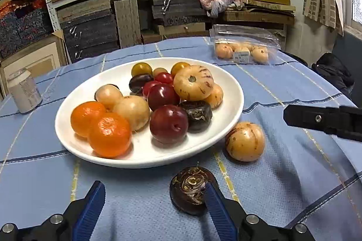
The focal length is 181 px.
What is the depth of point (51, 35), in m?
0.948
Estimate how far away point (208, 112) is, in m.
0.197
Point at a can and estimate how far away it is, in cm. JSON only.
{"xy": [24, 91], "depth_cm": 29.9}
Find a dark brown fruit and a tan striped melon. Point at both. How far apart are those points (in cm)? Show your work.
Dark brown fruit: at (190, 189), depth ≈ 13.8 cm
Tan striped melon: at (244, 141), depth ≈ 15.5 cm
Difference across the image ≈ 6.8 cm
Depth difference = 15.5 − 13.8 = 1.7 cm
Total distance = √(difference across the image² + depth difference²) = √(6.8² + 1.7²) = 7.0 cm
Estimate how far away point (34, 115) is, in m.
0.315
